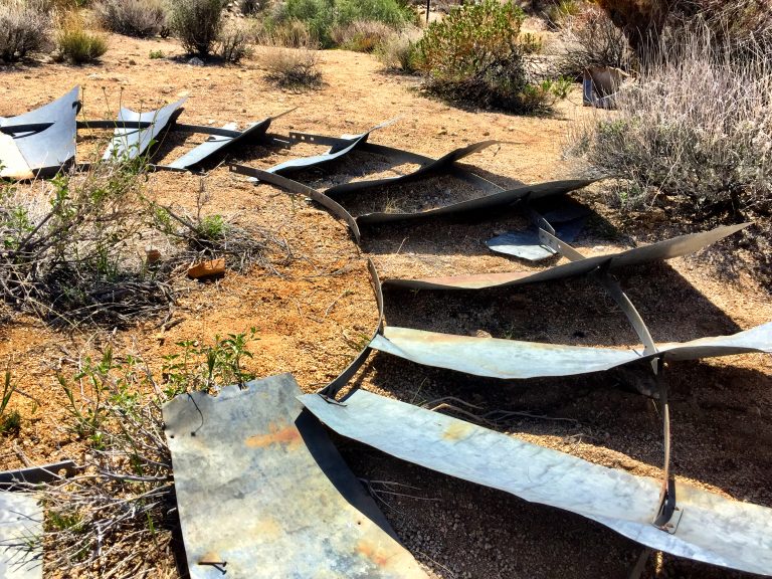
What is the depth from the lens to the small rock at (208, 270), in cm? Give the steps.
Edges: (186, 273), (225, 266)
Real size parallel to the image plane ≈ 22.4 cm
Size in the image = √((225 - 186)² + (273 - 266)²) = 40 px
Focal length ≈ 660 px
Distance = focal length × real size / size in the image = 660 × 22.4 / 40 = 369.6 cm
